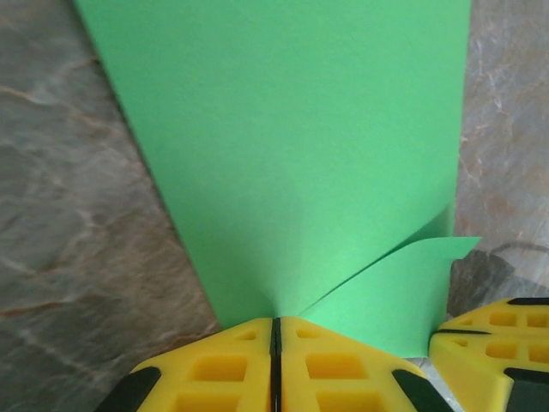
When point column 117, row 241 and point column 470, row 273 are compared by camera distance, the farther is point column 470, row 273.
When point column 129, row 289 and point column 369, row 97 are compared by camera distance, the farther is point column 369, row 97.
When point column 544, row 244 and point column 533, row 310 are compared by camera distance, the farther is point column 544, row 244.
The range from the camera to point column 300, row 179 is 84 millimetres.
